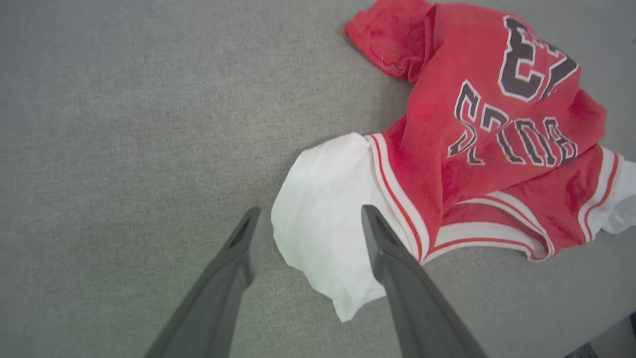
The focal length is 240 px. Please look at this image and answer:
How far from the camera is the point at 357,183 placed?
186 mm

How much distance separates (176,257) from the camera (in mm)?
175

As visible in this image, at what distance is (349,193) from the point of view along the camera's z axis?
0.182m

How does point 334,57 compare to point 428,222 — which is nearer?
point 428,222

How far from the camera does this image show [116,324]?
0.158 meters

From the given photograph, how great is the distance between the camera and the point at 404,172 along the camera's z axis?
0.645ft

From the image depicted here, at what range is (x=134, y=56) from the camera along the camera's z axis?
196 mm

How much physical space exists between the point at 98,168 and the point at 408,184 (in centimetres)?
23.3

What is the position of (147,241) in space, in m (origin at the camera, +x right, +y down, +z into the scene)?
(-0.122, 0.050, 0.172)

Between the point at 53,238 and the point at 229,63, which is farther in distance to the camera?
the point at 229,63

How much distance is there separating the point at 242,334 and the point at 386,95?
241 millimetres

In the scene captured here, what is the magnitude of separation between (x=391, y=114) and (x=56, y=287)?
0.971 ft

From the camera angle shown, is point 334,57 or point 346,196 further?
point 334,57

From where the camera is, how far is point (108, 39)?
0.195 m

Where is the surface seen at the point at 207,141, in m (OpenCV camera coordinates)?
(-0.087, -0.024, 0.196)

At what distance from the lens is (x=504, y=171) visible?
0.707 ft

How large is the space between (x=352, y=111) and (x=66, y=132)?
0.230 metres

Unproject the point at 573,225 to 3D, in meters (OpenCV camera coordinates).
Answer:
(0.264, 0.055, 0.239)

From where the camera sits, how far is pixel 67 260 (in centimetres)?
15.8

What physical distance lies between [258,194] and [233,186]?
0.021 metres

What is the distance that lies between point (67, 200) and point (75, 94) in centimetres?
8.3
